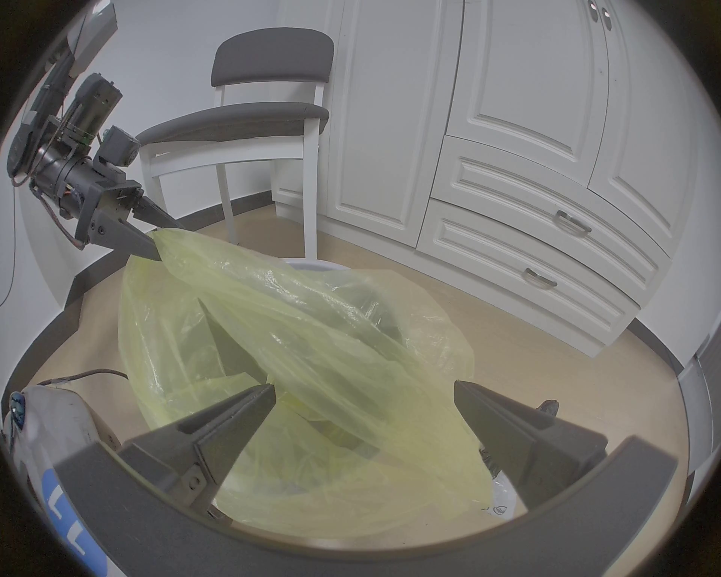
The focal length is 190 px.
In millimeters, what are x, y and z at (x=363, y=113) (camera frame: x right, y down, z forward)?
(10, -556, 487)

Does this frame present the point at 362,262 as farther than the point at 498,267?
Yes

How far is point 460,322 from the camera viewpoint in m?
0.515

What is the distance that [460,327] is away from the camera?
1.646ft

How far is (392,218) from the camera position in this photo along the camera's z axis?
63.4 cm

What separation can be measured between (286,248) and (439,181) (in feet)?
1.922

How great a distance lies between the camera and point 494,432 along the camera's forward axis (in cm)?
5.6

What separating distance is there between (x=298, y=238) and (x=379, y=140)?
49.6 centimetres

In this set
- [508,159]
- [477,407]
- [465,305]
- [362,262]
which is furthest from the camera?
[362,262]

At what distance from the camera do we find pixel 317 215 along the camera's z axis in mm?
828

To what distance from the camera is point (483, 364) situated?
1.344 ft

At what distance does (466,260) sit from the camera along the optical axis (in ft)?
1.842

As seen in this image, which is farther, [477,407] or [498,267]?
[498,267]

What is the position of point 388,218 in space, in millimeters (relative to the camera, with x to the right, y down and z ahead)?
(98, -242, 646)

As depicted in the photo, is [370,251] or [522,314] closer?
[522,314]

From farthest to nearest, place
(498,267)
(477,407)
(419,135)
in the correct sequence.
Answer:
(498,267) > (419,135) > (477,407)

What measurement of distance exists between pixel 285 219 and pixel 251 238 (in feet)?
0.806

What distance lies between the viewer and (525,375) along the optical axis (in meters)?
0.381

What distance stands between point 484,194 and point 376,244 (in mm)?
410

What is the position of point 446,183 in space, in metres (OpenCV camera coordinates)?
(0.243, -0.296, 0.481)

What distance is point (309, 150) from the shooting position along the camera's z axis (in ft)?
0.941

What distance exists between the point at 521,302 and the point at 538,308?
62 mm

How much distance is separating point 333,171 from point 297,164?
20.7 cm
